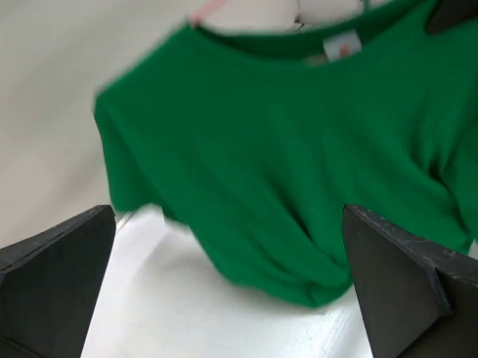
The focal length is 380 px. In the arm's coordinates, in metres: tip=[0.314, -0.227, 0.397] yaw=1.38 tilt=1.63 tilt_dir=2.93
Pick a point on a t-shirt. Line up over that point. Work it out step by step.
T-shirt: pixel (251, 137)
Going straight down, the gripper lands: below the image
Error right in the image ≈ -0.026 m
Error up in the image ≈ 0.206 m
Image right, in the arm's axes = (cos(yaw), sin(yaw)) = (cos(1.38), sin(1.38)) = (0.190, 0.982)
Image up, in the arm's axes = (-sin(yaw), cos(yaw)) = (-0.982, 0.190)
Move = error right × image right + error up × image up = -0.026 × (0.190, 0.982) + 0.206 × (-0.982, 0.190) = (-0.207, 0.014) m
New position = tip + move = (0.314, -0.227) + (-0.207, 0.014) = (0.107, -0.213) m
Distance to move = √((-0.207)² + 0.014²) = 0.207 m
Lined up already (within 0.02 m)? 0.207 ≥ 0.02, so no
